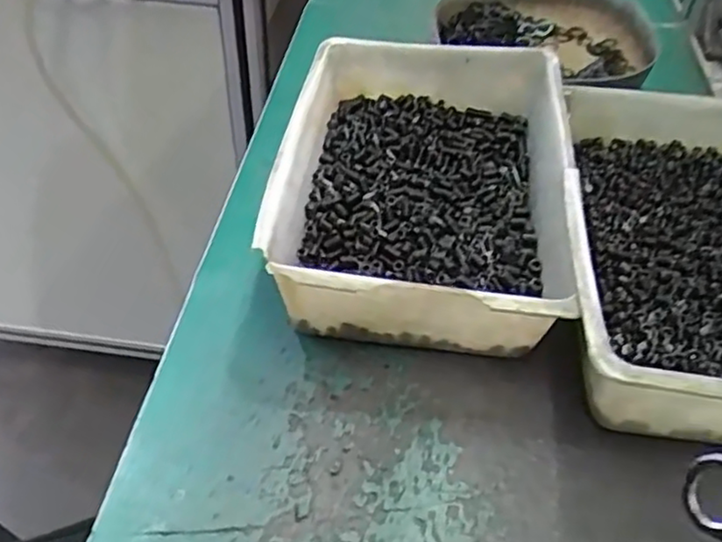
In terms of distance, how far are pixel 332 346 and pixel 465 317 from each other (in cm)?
6.7

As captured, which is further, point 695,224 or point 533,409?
point 695,224

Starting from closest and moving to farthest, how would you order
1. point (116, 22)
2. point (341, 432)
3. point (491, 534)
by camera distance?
point (491, 534) → point (341, 432) → point (116, 22)

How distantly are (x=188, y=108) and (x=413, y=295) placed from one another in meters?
0.567

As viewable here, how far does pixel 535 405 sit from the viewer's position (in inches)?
11.66

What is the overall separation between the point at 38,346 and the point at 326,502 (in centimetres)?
99.3

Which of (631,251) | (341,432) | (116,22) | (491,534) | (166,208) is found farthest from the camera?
(166,208)

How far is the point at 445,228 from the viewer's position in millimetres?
343

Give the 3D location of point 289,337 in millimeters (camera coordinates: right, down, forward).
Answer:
(-33, 31, 324)

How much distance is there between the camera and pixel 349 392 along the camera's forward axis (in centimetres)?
30.1

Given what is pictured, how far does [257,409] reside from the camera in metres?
0.295

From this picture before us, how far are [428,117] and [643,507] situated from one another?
239 millimetres

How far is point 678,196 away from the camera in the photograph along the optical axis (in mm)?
354

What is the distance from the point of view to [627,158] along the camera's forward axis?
14.39 inches

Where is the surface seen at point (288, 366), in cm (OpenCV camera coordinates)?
(-3.2, 4.3, 31.1)

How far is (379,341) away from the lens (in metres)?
0.313

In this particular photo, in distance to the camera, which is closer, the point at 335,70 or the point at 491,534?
the point at 491,534

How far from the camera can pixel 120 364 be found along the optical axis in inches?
44.12

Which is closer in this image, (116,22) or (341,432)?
(341,432)

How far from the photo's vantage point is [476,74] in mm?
396

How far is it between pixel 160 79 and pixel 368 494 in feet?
1.982

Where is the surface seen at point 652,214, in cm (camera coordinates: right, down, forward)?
(14.3, -2.8, 34.1)

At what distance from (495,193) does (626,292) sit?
96 mm
